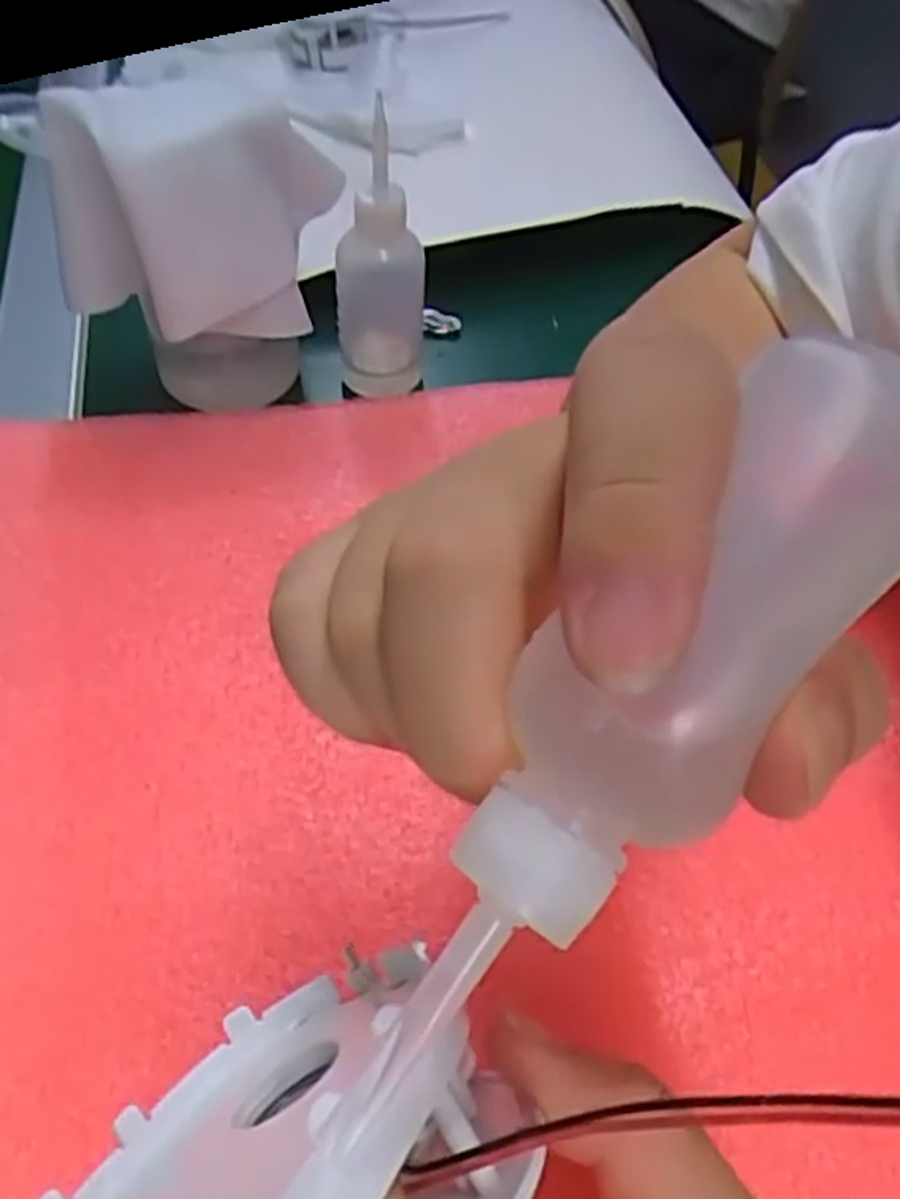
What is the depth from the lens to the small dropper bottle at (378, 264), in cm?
38.0
